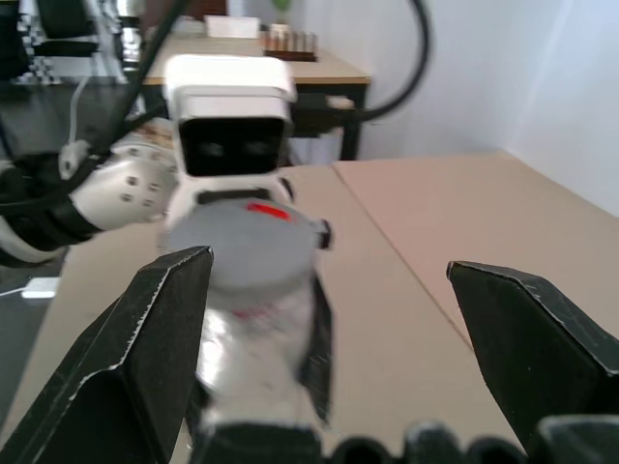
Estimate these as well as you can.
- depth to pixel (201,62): 14.5 cm
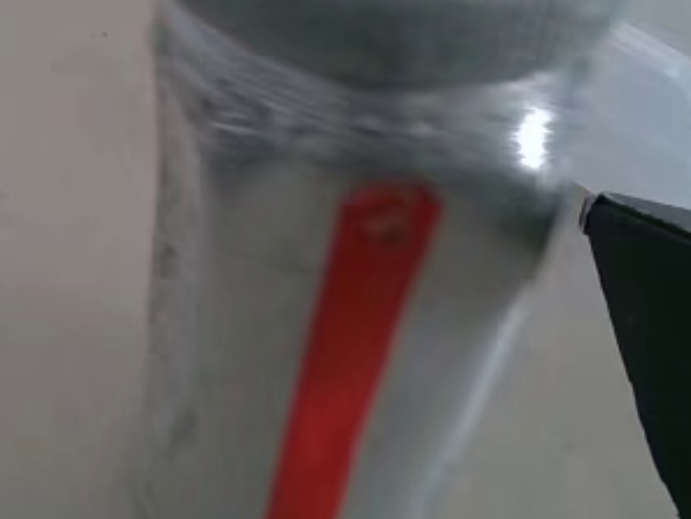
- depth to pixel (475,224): 9.3 cm
